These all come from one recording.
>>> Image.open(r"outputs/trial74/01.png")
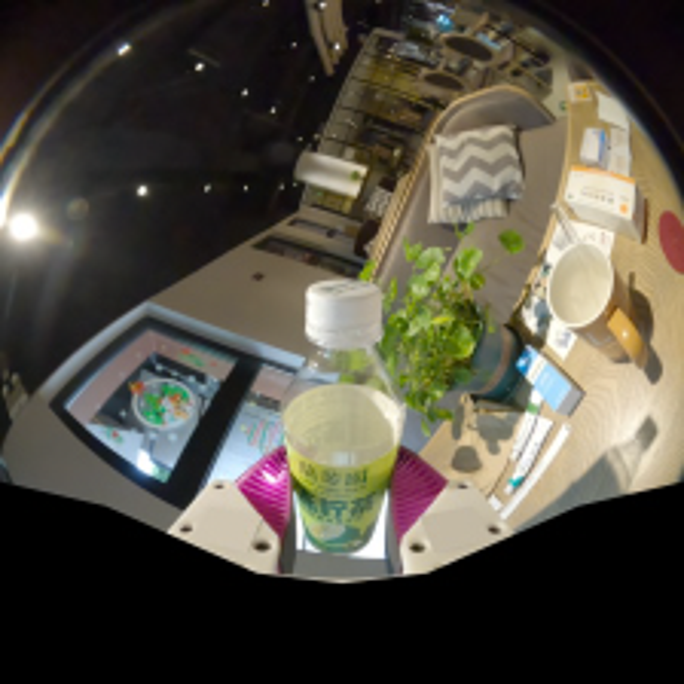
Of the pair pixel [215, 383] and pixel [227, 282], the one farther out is pixel [227, 282].
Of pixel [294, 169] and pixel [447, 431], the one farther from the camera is pixel [294, 169].
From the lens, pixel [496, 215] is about 0.86 meters away.
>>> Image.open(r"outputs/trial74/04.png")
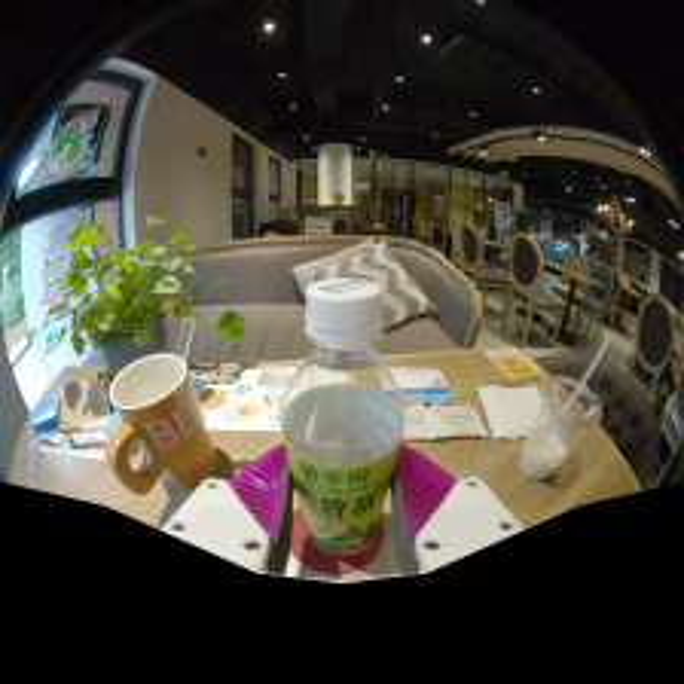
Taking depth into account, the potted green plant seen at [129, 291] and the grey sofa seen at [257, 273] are 1.04 meters apart.
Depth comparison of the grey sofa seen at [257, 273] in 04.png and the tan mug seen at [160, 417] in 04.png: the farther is the grey sofa.
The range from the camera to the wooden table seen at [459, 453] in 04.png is 0.28 meters.
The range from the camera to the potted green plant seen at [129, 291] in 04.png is 0.28 meters.
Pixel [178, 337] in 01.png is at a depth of 1.62 meters.
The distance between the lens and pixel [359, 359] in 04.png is 0.09 meters.
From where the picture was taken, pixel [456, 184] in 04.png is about 5.10 meters away.
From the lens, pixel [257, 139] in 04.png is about 3.20 meters away.
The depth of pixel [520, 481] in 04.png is 0.23 meters.
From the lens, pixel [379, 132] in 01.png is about 4.44 meters away.
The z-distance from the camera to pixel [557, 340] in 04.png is 2.17 meters.
